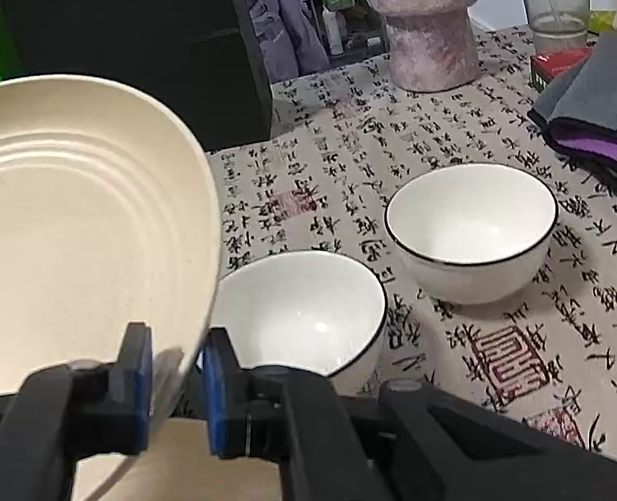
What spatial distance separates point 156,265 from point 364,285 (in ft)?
0.705

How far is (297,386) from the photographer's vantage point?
9.5 centimetres

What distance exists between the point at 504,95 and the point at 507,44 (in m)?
0.183

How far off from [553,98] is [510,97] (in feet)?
0.347

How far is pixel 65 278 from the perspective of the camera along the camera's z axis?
0.184 m

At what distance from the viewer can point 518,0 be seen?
1.136 meters

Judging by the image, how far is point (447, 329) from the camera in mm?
404

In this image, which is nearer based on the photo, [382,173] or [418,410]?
[418,410]

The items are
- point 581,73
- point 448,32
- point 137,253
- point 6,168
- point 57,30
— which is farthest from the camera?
point 448,32

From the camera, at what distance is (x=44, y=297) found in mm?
182

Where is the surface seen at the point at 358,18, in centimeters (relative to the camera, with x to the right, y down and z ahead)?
(21.2, -85.8, 218.4)

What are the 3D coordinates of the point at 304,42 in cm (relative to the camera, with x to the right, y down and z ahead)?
(0.2, -48.5, 138.3)

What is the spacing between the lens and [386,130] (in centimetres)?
64.9

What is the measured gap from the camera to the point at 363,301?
0.375m

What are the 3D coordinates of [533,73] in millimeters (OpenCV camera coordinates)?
(271, -196, 662)

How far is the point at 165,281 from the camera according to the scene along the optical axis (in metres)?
0.169

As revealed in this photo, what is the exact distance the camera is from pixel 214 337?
0.126m

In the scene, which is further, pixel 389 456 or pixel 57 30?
pixel 57 30

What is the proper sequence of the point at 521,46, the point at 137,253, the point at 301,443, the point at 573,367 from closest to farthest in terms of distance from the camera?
the point at 301,443 → the point at 137,253 → the point at 573,367 → the point at 521,46

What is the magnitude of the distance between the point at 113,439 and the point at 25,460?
0.095ft

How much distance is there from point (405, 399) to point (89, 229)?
0.138 metres

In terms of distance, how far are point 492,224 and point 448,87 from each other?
31.8cm

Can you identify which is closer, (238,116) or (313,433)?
(313,433)
